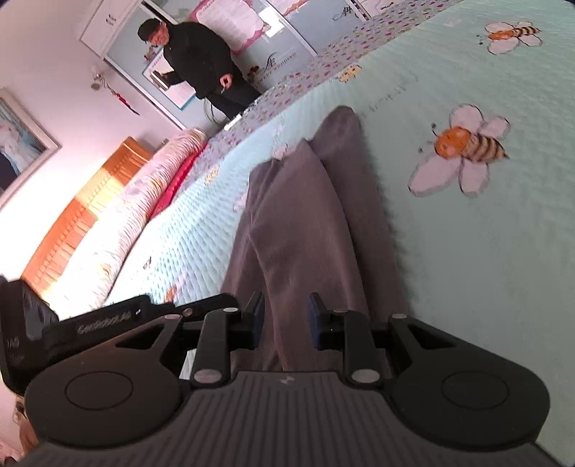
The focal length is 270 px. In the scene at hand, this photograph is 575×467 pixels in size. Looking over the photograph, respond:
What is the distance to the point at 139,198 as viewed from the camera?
115.5cm

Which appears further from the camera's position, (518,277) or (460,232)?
(460,232)

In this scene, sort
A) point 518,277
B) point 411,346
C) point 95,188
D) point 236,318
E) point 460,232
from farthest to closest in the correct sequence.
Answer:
point 95,188 → point 460,232 → point 518,277 → point 236,318 → point 411,346

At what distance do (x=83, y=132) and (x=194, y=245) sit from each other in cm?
190.4

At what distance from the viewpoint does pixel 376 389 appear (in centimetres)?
5.1

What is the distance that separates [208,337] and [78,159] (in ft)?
6.943

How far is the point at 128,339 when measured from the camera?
65 mm

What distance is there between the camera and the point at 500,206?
0.490ft

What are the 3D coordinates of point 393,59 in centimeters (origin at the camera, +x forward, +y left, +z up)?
(44.0, -21.5, 36.1)

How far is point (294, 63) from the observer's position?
76.40 inches

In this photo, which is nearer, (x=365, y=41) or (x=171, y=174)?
(x=365, y=41)

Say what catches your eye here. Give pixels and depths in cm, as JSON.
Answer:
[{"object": "pillow", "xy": [143, 201], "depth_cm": 116.9}, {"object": "bedspread", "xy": [484, 269], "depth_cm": 13.8}]

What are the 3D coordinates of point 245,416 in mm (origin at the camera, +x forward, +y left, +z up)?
(45, 9, -37)

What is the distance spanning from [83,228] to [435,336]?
170.1 cm

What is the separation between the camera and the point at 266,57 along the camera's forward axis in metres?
1.916

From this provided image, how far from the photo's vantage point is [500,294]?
12.1cm

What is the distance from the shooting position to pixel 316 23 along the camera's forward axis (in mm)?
1676

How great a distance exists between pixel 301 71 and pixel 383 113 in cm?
82.1
